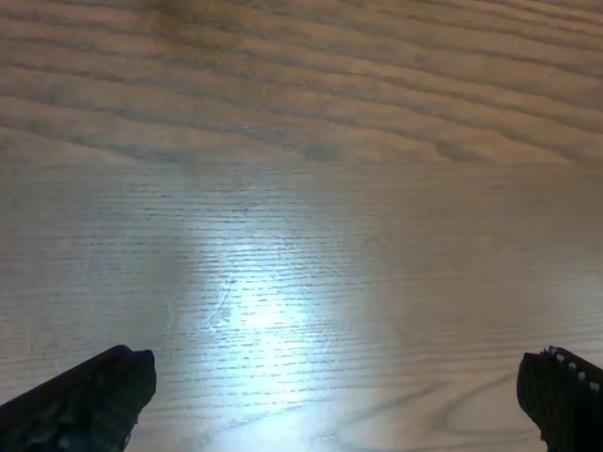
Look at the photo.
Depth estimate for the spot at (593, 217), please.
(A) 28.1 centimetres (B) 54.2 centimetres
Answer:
(A) 28.1 centimetres
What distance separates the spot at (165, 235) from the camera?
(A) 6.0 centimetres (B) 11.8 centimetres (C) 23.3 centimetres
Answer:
(C) 23.3 centimetres
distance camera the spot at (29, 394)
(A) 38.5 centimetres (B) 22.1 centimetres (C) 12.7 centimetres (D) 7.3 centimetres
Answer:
(D) 7.3 centimetres
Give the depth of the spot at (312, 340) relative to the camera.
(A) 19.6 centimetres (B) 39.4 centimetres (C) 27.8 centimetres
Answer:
(C) 27.8 centimetres
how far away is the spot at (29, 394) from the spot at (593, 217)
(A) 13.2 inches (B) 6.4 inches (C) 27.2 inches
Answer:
(A) 13.2 inches
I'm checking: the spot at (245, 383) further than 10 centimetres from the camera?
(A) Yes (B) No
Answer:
(A) Yes
